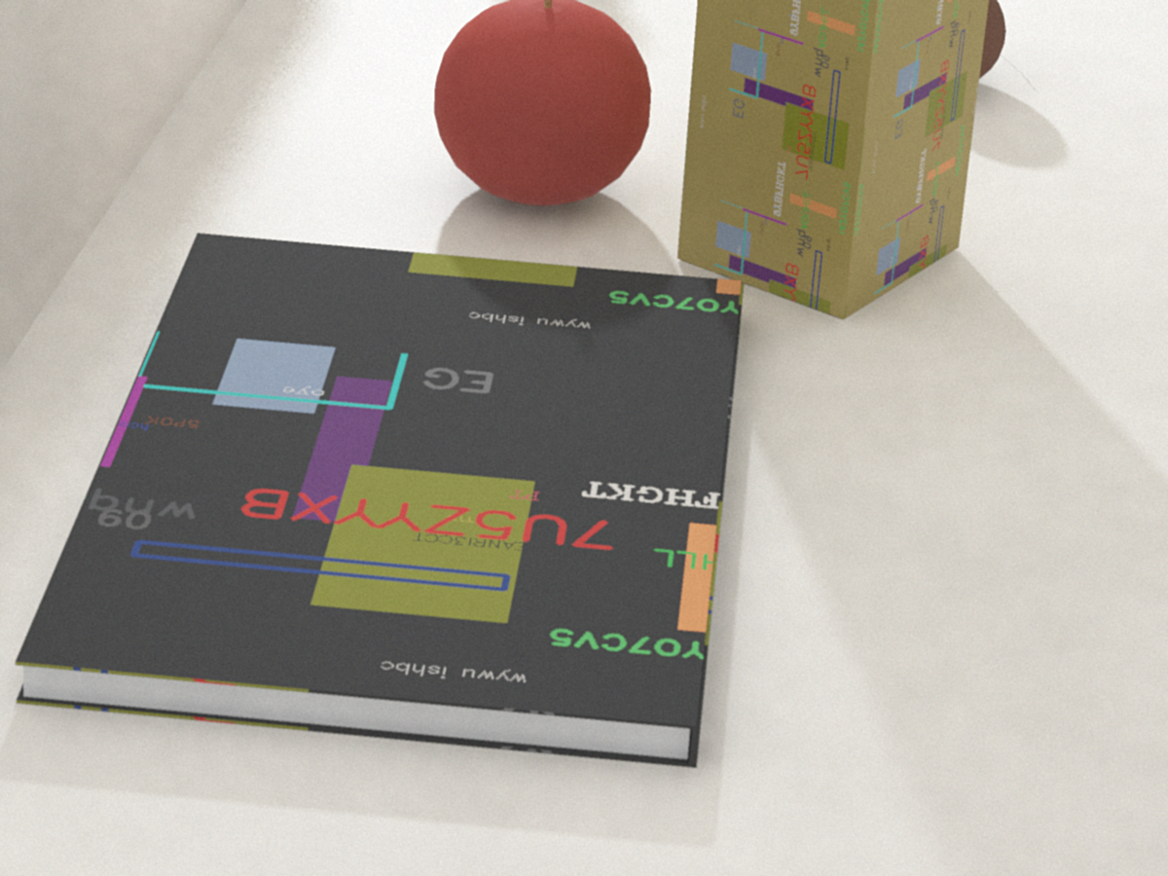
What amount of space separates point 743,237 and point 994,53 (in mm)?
181

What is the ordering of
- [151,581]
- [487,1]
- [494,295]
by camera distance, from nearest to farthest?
1. [151,581]
2. [494,295]
3. [487,1]

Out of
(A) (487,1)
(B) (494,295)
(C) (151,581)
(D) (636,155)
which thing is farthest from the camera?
(A) (487,1)

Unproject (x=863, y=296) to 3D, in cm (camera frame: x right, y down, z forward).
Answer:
(8.6, -4.4, 106.6)

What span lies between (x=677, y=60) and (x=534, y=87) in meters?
0.16

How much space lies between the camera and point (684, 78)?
4.003ft

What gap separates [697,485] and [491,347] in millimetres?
94

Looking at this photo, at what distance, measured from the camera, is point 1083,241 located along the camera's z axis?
1.12m

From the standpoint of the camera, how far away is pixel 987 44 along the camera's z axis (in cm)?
120.5

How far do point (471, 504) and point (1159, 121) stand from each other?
38.8 centimetres

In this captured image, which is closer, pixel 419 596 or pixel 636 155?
pixel 419 596

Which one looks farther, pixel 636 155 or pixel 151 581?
pixel 636 155

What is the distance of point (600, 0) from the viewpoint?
1.28 meters

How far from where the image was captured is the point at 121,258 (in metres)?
1.07

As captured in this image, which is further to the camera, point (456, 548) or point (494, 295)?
point (494, 295)

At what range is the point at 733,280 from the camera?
105.4cm

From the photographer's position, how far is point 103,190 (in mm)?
1092

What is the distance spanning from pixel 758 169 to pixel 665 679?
249 millimetres

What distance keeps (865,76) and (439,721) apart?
275mm

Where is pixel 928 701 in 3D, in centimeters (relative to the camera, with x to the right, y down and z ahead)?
(8.7, 6.7, 87.7)

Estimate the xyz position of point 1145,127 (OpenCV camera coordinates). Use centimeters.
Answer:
(19.5, -10.8, 120.5)

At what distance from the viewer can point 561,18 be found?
109.3 cm

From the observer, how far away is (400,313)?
3.352ft
